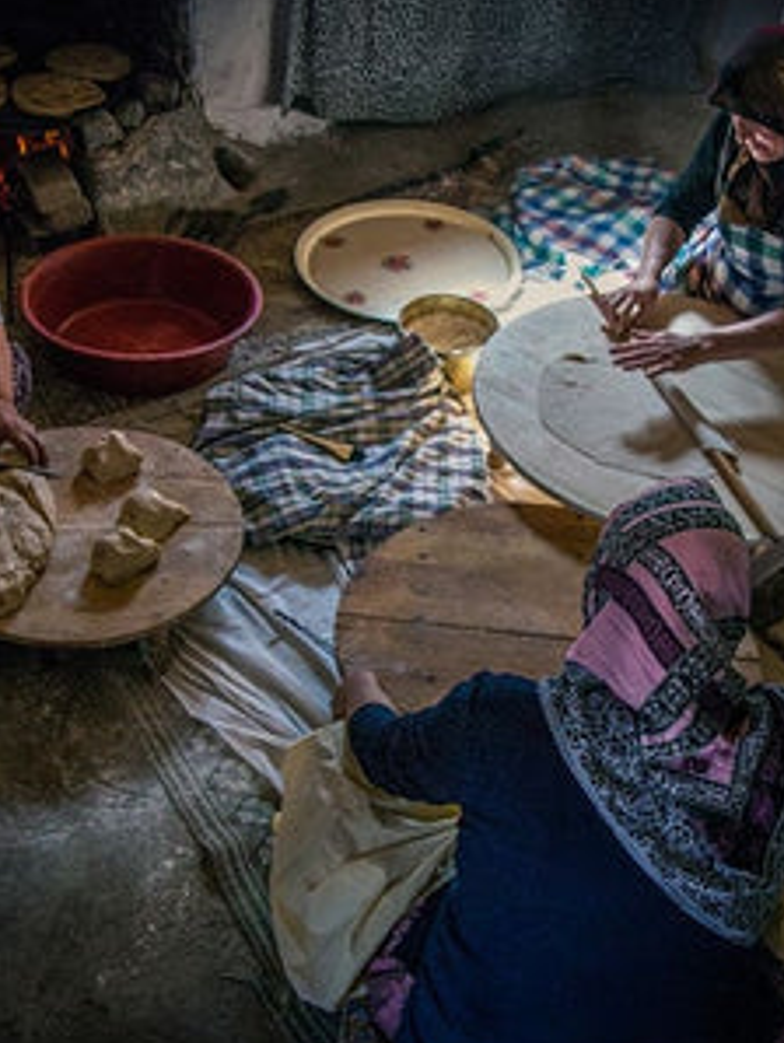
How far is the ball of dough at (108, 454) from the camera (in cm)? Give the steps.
Edge pixels: (81, 458), (142, 458)
Actual span ~ 17.3 cm
Span in the image = 142 - 81 = 61 px
Focal length ~ 1090 px
Distance = focal length * actual span / span in the image = 1090 * 17.3 / 61 = 309.1 cm
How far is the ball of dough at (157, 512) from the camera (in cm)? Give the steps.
Edge pixels: (125, 496), (182, 527)
Actual span ~ 17.4 cm
Span in the image = sqrt((182 - 125)**2 + (527 - 496)**2) = 65 px
Distance = focal length * actual span / span in the image = 1090 * 17.4 / 65 = 291.8 cm
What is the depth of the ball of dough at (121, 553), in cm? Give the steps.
Edge pixels: (89, 558), (161, 558)
Actual span ~ 18.4 cm
Span in the image = 161 - 89 = 72 px
Distance = focal length * actual span / span in the image = 1090 * 18.4 / 72 = 278.6 cm
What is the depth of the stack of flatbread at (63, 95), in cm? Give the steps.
Edge pixels: (9, 88), (104, 102)
Actual span ~ 38.4 cm
Span in the image = sqrt((104 - 9)**2 + (102 - 88)**2) = 96 px
Distance = focal length * actual span / span in the image = 1090 * 38.4 / 96 = 436.0 cm
